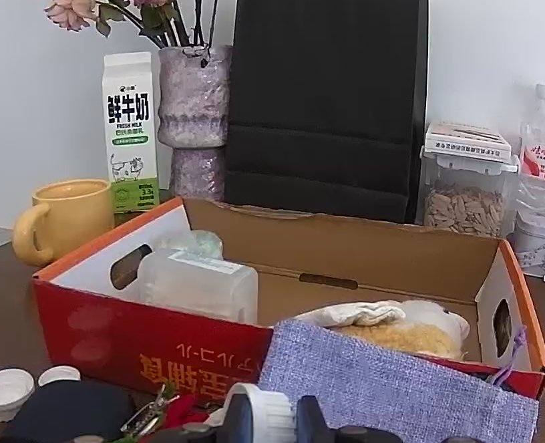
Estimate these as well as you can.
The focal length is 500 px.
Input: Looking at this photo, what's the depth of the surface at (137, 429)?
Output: About 229 mm.
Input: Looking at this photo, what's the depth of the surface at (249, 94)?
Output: About 663 mm.
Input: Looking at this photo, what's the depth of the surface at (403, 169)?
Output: About 595 mm.
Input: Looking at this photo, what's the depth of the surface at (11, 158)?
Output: About 1063 mm.
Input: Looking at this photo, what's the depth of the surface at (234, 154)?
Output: About 694 mm.
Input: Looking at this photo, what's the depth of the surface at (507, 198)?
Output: About 568 mm.
